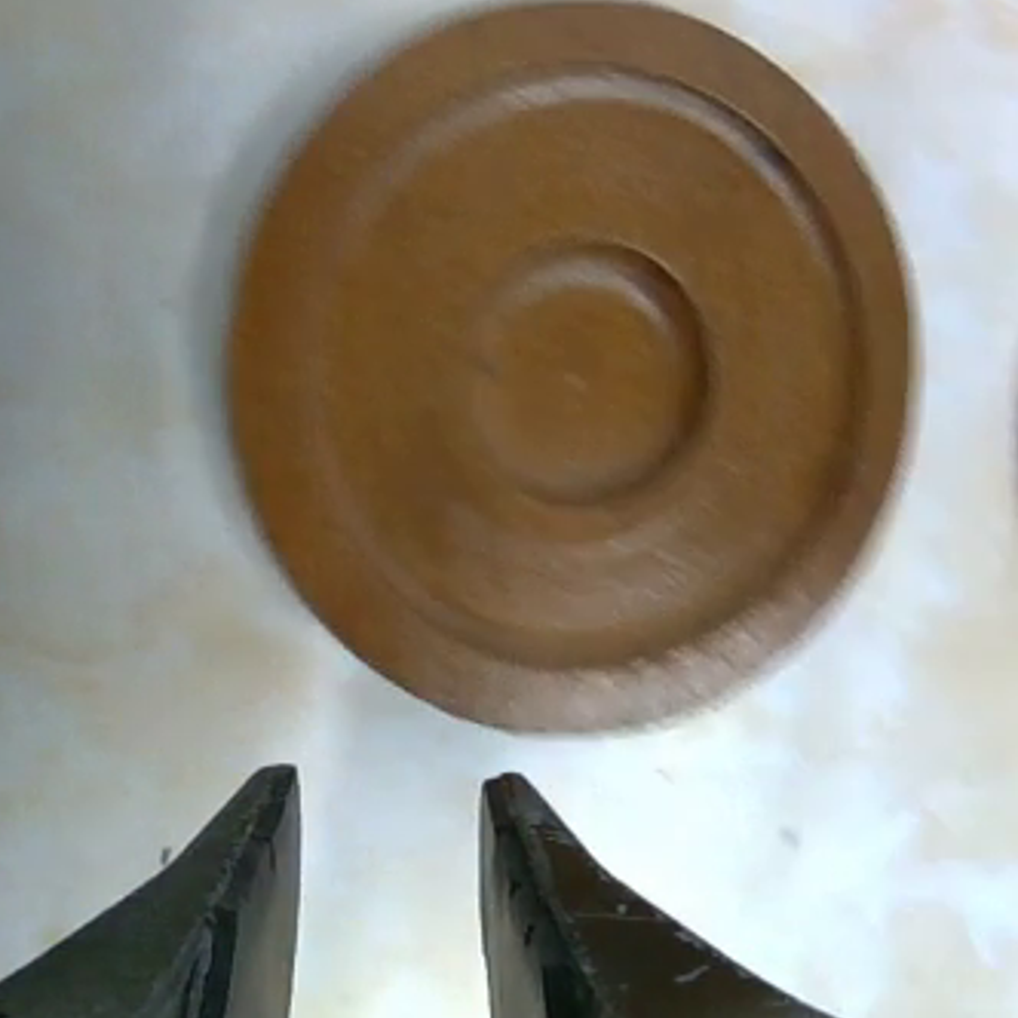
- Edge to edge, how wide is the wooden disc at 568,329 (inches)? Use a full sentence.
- The wooden disc at 568,329 is approximately 4.2 inches in width.
